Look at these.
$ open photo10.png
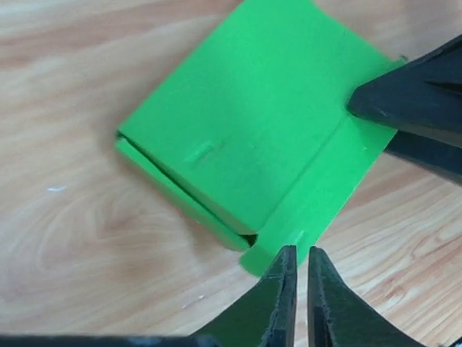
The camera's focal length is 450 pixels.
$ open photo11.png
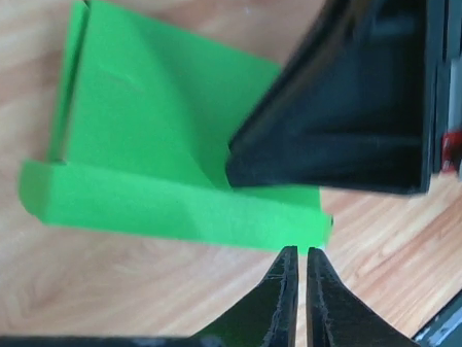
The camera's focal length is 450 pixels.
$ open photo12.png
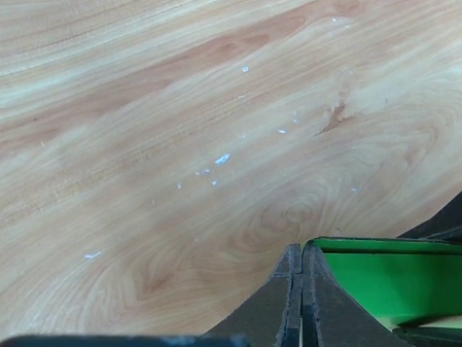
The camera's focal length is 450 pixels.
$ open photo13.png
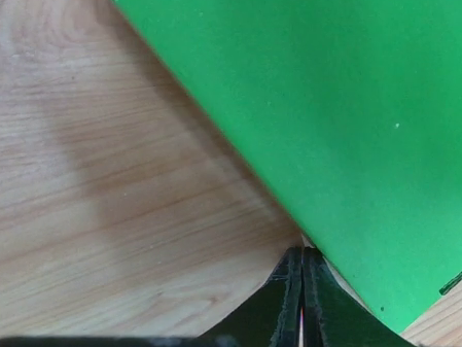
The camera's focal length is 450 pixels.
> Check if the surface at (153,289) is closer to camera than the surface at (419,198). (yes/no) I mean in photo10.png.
Yes
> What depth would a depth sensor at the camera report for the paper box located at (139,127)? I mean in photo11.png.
About 0.194 metres.
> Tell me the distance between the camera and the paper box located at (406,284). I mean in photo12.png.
It's 0.151 metres away.
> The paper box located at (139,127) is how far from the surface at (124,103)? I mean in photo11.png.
It comes to 0.012 metres.
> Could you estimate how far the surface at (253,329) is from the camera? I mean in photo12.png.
Somewhere near 0.079 metres.
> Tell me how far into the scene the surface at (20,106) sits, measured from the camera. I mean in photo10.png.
Looks like 0.226 metres.
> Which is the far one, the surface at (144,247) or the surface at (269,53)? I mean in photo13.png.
The surface at (144,247) lies farther out.
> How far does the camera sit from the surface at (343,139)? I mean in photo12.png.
Roughly 0.259 metres.
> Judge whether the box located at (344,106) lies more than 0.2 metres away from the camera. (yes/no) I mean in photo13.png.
No
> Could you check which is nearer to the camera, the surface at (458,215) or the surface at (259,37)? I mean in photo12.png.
Pretty sure it's the surface at (458,215).
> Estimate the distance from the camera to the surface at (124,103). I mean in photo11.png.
I'd say 0.195 metres.
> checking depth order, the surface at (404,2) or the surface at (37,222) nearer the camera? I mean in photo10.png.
Closer: the surface at (37,222)
